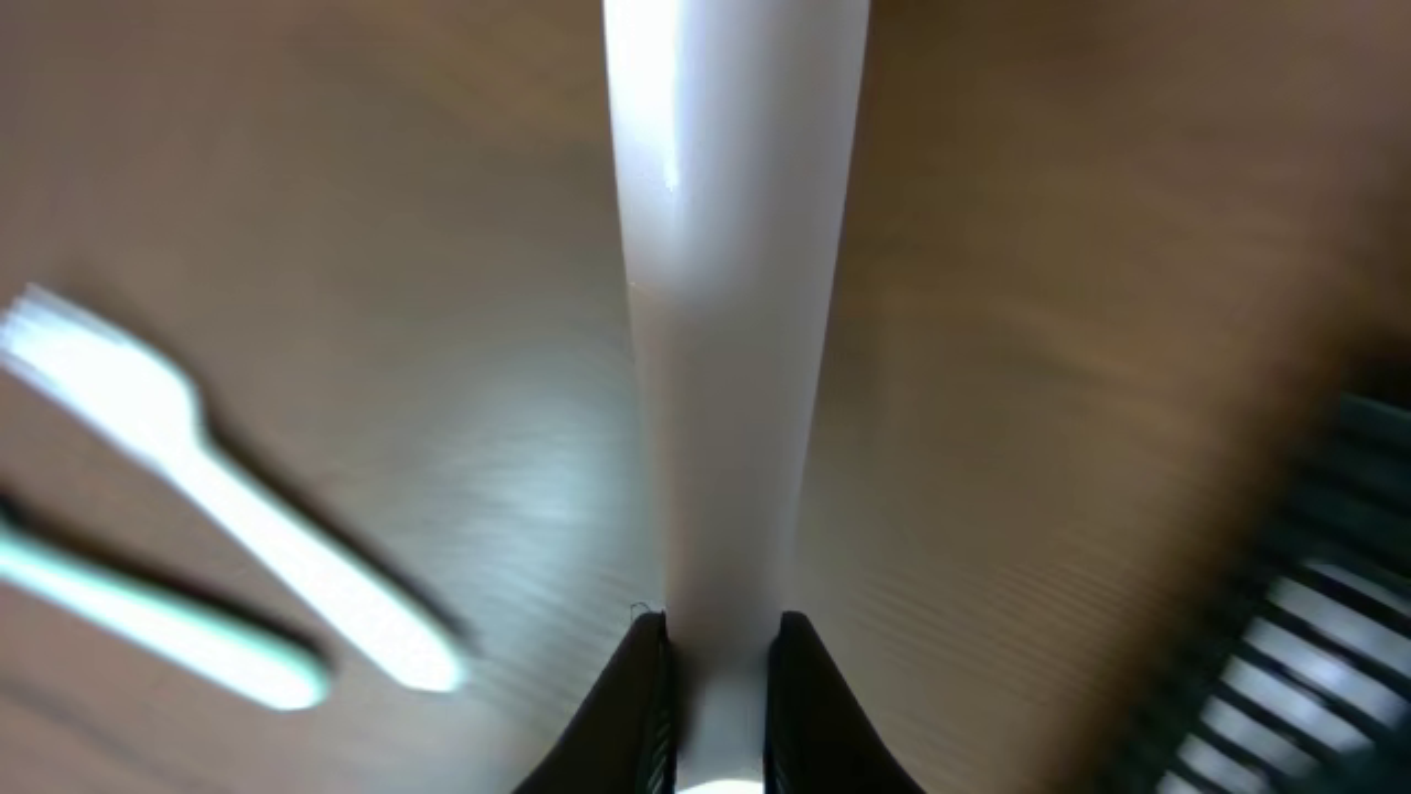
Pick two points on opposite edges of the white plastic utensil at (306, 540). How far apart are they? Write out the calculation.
Actual span ~ 17.8 cm
Edge pixels: (14, 305), (466, 668)
Apparent span = sqrt((466 - 14)**2 + (668 - 305)**2) = 580 px
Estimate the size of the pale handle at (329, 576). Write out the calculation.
Actual span ~ 11.3 cm
Edge pixels: (187, 457), (459, 685)
Apparent span = sqrt((459 - 187)**2 + (685 - 457)**2) = 355 px
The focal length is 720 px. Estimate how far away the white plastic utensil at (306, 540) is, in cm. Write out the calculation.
Distance = focal length * actual span / apparent span = 720 * 17.8 / 580 = 22.1 cm
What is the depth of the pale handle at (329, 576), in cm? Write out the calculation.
Distance = focal length * actual span / apparent span = 720 * 11.3 / 355 = 22.9 cm
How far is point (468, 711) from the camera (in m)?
0.247
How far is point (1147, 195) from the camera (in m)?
0.212
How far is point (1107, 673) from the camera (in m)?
0.247
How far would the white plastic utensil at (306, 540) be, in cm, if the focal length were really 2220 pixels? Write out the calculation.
Distance = focal length * actual span / apparent span = 2220 * 17.8 / 580 = 68.1 cm
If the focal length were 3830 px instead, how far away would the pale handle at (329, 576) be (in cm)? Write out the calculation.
Distance = focal length * actual span / apparent span = 3830 * 11.3 / 355 = 121.9 cm
